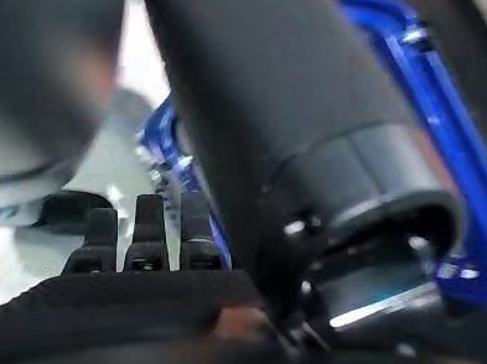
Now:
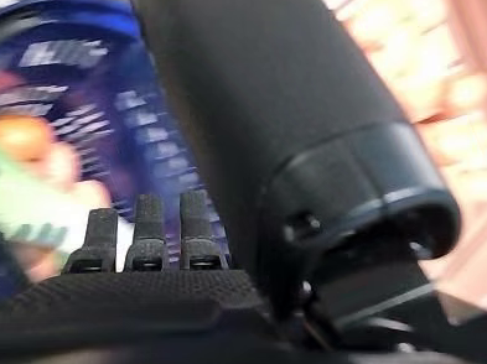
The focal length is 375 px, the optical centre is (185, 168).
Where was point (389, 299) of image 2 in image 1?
on the gripper
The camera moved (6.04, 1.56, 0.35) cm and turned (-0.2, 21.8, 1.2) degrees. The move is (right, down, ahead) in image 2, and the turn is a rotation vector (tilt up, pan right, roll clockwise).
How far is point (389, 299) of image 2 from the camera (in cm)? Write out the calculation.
Same point in image 1: it moves with the camera, so can't triangulate
Depth by eye ≈ 5.5 cm
